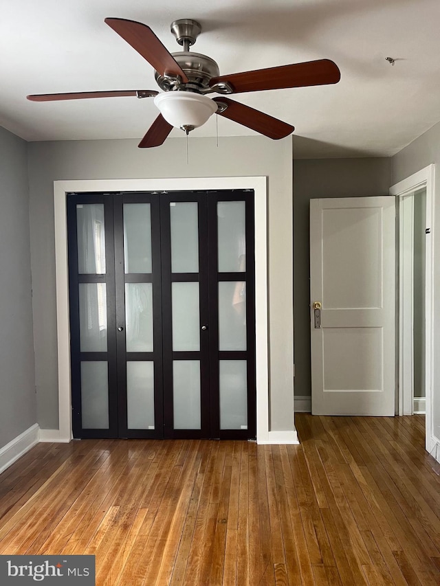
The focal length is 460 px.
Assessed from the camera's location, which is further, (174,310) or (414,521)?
(174,310)

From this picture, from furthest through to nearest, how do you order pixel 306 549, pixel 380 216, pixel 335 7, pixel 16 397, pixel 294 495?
pixel 380 216
pixel 16 397
pixel 294 495
pixel 306 549
pixel 335 7

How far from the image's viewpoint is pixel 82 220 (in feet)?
12.8

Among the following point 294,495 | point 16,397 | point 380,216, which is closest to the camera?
point 294,495

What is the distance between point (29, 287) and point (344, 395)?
3.09 meters

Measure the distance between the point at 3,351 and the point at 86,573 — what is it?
1823 millimetres

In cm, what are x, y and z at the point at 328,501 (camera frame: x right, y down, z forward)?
(68, 130, 287)

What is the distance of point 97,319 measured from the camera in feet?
12.9

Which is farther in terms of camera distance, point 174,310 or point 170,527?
point 174,310

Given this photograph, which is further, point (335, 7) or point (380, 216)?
point (380, 216)

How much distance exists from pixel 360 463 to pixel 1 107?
3.53 meters

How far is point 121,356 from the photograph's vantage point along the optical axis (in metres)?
3.93

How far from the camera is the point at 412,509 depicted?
2.75 m

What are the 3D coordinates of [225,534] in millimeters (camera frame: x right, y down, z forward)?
(32, 1320, 2520)

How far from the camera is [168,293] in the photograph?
3.87 metres

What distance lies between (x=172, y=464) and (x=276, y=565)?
53.6 inches

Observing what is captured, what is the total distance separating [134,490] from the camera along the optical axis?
3037mm

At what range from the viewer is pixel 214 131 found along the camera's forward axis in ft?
11.9

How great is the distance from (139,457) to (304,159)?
318 centimetres

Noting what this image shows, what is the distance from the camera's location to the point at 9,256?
3547 millimetres

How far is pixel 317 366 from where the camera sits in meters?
4.55

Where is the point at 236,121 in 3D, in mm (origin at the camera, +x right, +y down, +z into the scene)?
(80, -815, 2184)

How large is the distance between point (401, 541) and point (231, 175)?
9.13 feet
